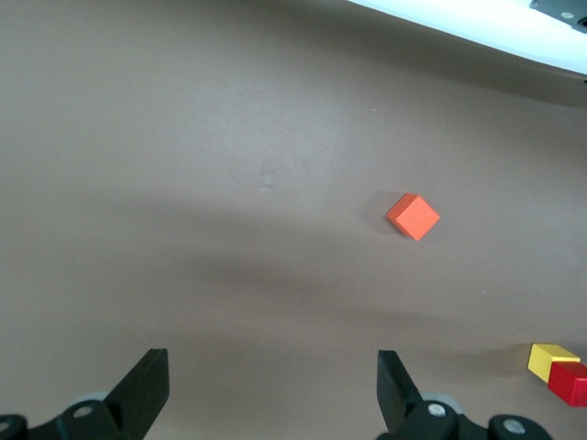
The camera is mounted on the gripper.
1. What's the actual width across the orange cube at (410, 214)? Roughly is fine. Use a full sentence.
The breadth of the orange cube at (410, 214) is about 6 cm.
